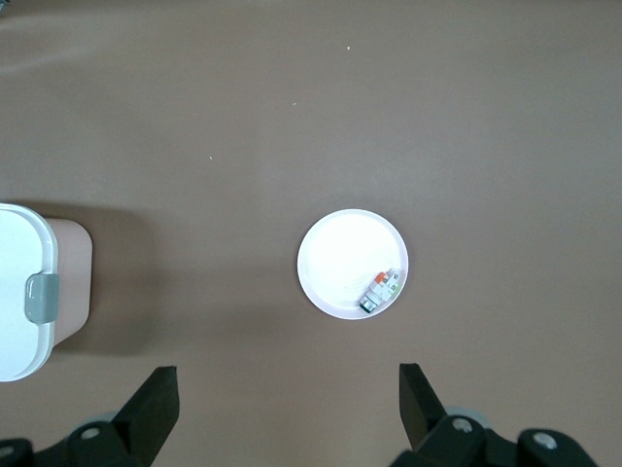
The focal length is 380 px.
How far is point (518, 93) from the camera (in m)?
0.628
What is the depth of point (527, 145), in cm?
63.2
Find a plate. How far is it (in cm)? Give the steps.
Location: (351, 245)
Edge pixels: (297, 264), (407, 264)
Apparent size = 407 − 297 = 110 px
Actual size ≈ 18.3 cm
Depth = focal length × actual size ÷ apparent size = 380 × 18.3 ÷ 110 = 63.2 cm
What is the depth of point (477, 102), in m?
0.629
